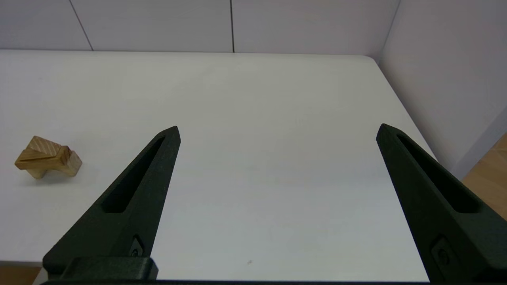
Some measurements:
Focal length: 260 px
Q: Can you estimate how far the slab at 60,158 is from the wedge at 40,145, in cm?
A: 3.9 cm.
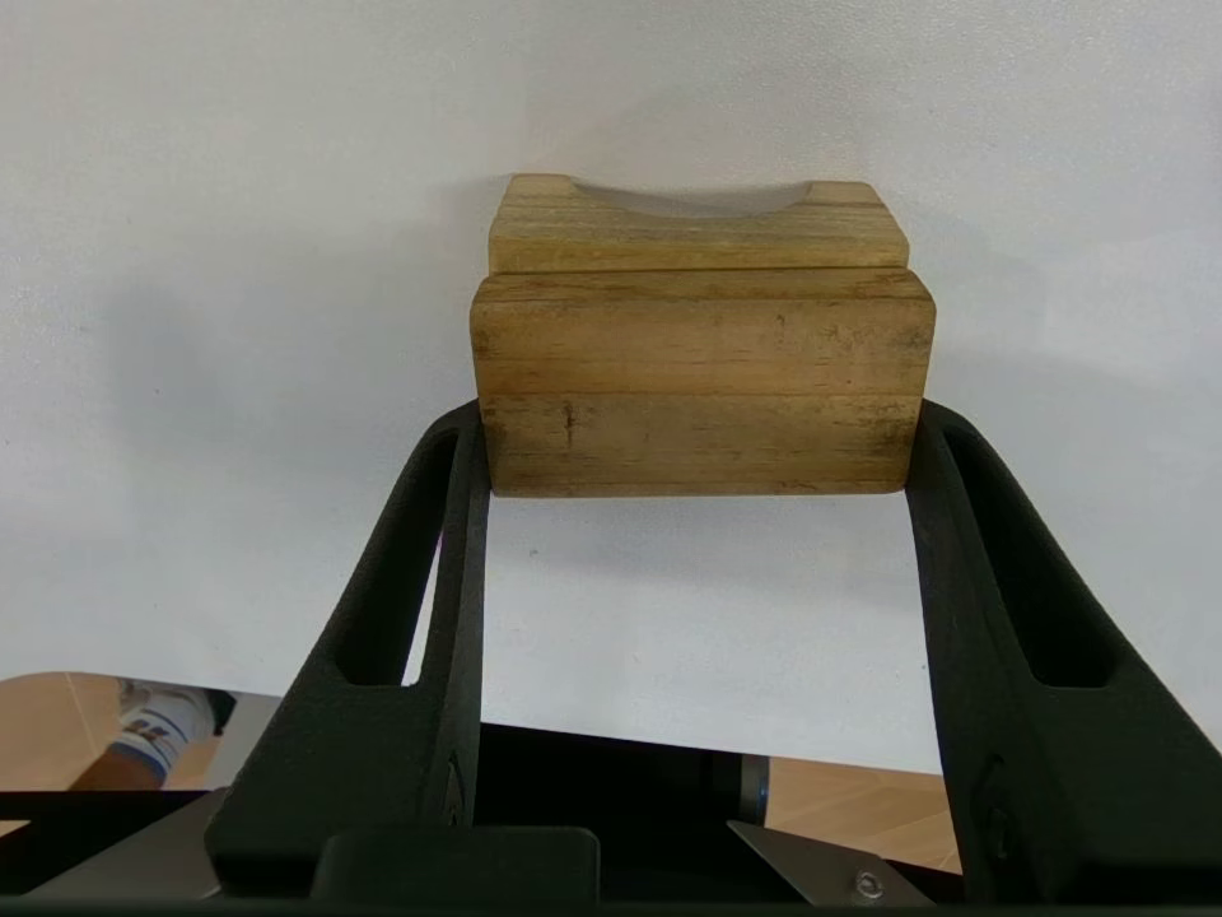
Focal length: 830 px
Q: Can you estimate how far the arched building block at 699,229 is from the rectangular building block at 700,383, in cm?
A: 2.4 cm.
